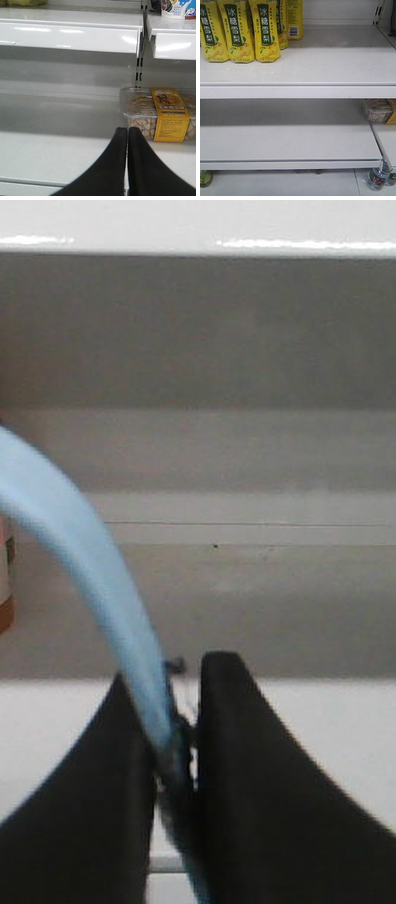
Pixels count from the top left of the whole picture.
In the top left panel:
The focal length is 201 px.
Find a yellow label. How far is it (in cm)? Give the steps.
Position in the image: (169, 114)
Edges: (157, 115), (189, 113)
Span in the image = √((189 − 157)² + (115 − 113)²) = 32 px
Real span ≈ 7.3 cm
Distance from the camera = focal length × real span ÷ span in the image = 201 × 7.3 ÷ 32 = 45.9 cm
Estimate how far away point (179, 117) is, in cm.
45.3
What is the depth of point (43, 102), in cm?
67.0
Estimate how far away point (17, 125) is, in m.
0.555
